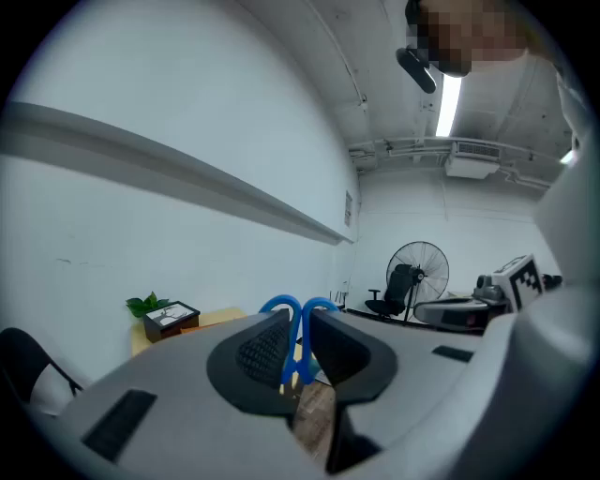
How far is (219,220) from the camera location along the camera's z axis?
75.9 cm

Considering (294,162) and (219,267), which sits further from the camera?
(294,162)

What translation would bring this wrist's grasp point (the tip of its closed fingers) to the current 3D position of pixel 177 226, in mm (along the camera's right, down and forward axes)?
(-612, -126, 456)

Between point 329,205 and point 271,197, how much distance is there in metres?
0.969

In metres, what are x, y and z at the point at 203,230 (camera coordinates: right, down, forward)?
(-0.526, -0.060, 0.683)

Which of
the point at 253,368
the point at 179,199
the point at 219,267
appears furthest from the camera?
the point at 219,267

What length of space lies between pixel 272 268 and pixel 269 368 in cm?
112.1

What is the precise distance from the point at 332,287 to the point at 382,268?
3.840 ft

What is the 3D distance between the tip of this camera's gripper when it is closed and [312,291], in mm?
1833

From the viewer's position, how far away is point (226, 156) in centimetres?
58.3

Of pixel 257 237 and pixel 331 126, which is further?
pixel 331 126

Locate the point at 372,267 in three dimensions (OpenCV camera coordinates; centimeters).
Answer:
(151.4, 56.0, 277.1)

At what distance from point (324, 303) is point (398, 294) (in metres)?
2.823

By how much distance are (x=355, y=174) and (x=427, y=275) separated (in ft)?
8.240

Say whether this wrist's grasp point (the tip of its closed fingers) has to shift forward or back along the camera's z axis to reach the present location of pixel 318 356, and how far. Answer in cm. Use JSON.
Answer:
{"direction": "back", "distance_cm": 2.0}

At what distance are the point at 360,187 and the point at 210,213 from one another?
11.131 ft

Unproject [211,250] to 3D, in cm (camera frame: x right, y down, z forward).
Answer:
(-50.9, 5.5, 72.9)

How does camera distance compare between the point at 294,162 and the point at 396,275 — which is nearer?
the point at 294,162

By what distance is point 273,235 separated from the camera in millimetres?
1147

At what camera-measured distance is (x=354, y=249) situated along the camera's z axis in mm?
2998

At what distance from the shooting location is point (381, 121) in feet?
5.805

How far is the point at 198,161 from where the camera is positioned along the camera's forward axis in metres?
0.492

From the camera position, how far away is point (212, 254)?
0.733m

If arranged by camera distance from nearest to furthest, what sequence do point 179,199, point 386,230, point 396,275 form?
point 179,199 < point 396,275 < point 386,230

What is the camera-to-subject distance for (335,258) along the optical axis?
2442 mm

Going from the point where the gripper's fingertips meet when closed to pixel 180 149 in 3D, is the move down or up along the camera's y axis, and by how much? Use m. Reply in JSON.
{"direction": "up", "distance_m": 0.420}

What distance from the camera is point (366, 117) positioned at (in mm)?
1718
